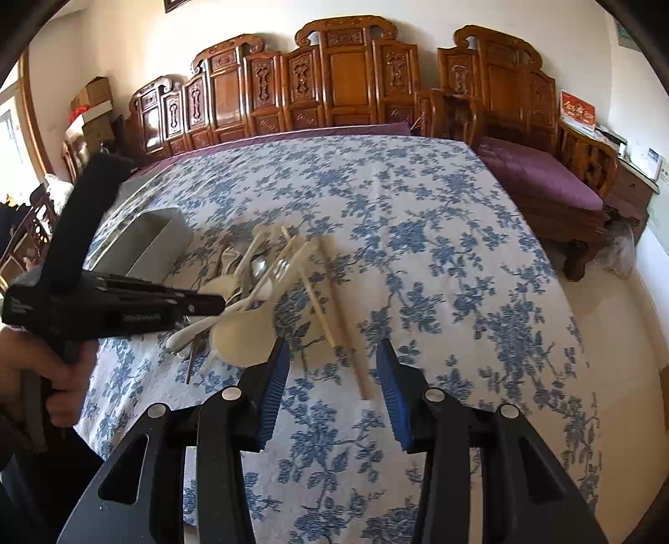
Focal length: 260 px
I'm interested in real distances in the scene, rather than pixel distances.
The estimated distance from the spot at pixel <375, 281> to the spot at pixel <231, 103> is 150.7 centimeters.
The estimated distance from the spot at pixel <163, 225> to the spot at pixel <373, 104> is 115.1 centimeters.
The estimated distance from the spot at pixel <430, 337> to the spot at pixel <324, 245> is 16.6 centimeters.
